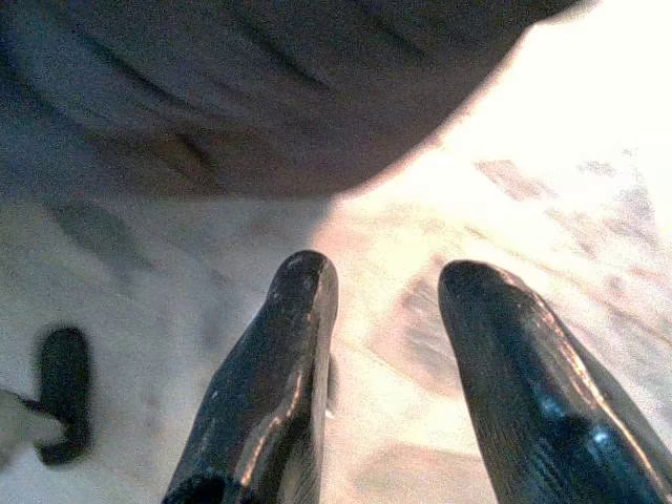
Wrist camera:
Distance of the point at (542,212) from camera < 60 inches?
yep
Distance of the point at (416,232) from camera < 50 inches?
yep
Distance of the point at (527,180) from camera < 20 inches?
nope
Distance of the point at (534,194) from camera < 14 inches?
nope
Distance of the point at (311,372) from camera < 1 inch?
nope
Distance of the point at (404,244) from camera < 10 inches?
nope
What is the distance between the camera and the point at (129,412)? Give it in inches. Digits only.
23.8
How much is the distance from the point at (534,194) to the point at (404,244)? Give it in inches. Digits only.
8.9
